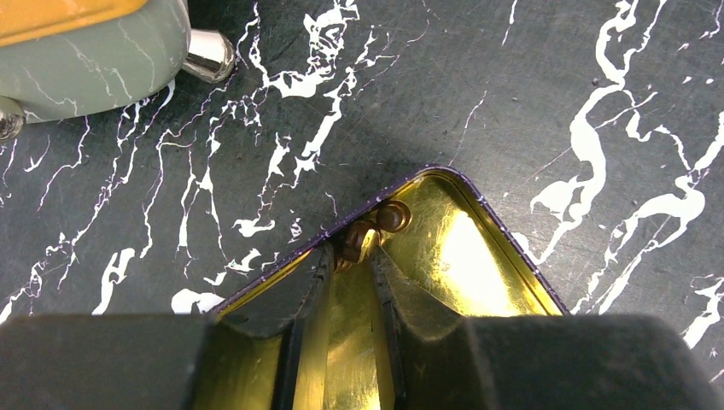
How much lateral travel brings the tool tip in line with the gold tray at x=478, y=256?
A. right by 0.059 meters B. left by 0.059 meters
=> A.
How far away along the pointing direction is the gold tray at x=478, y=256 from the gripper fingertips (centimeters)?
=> 1.0 centimeters
